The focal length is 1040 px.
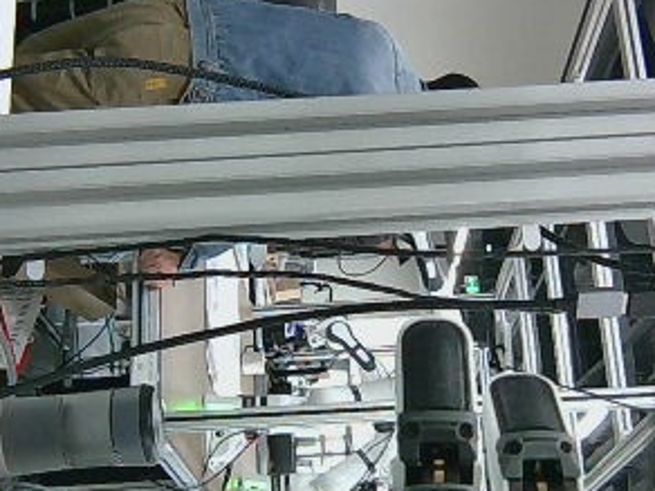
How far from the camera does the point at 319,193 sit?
467 mm

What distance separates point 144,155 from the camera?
1.558ft

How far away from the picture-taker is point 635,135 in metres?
0.470

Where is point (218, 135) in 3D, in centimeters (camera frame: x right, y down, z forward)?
(-4.9, -4.9, 47.7)

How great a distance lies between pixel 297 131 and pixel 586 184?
131 millimetres

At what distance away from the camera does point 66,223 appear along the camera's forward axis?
46.8cm

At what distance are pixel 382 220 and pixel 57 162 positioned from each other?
0.487ft

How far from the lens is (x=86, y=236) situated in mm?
472

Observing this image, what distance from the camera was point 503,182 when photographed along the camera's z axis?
46.6cm

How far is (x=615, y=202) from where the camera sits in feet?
1.537

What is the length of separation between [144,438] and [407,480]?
704 millimetres

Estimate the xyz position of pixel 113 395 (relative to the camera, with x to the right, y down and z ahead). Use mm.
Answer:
(-189, 132, 910)

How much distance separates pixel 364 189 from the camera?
0.466 m

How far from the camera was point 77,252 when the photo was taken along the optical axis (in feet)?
1.589

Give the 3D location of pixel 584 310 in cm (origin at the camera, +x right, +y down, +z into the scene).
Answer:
(12.2, 3.1, 49.4)
